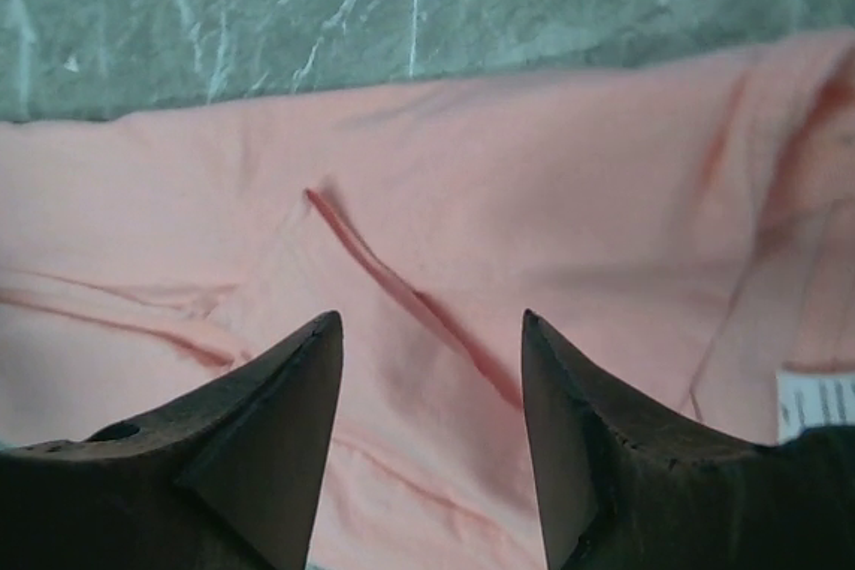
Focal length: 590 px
For the white label at (842, 395) to switch to the other side of the gripper, must it move left or right in the camera's view?
left

With the least rotation, the arm should get the white label at (842, 395) off the edge of the image. Should the camera yaw left or right?
left

